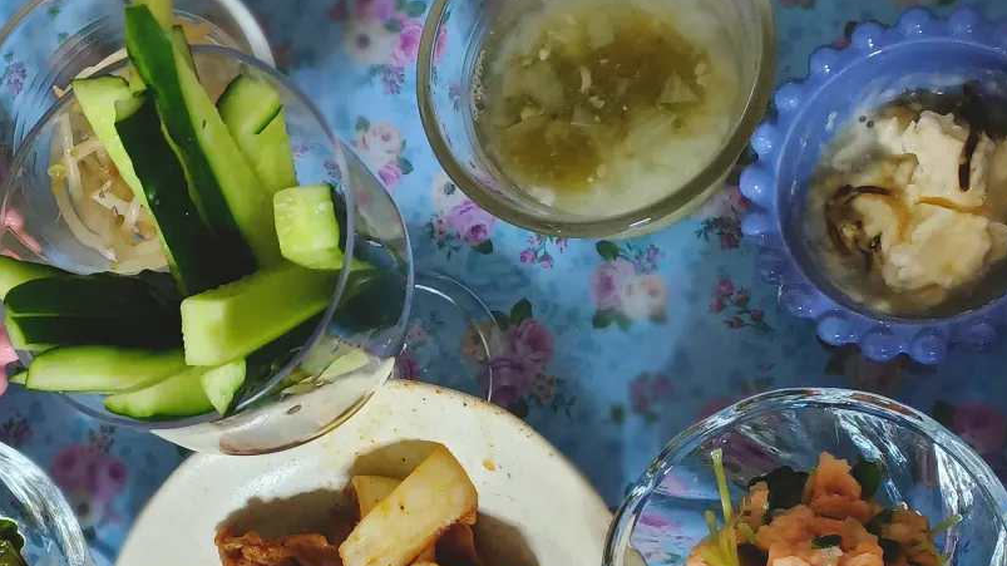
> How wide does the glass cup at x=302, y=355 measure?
Something like 7.7 cm.
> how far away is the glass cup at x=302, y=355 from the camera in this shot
The camera is 35.4 cm from the glass cup at x=302, y=355.
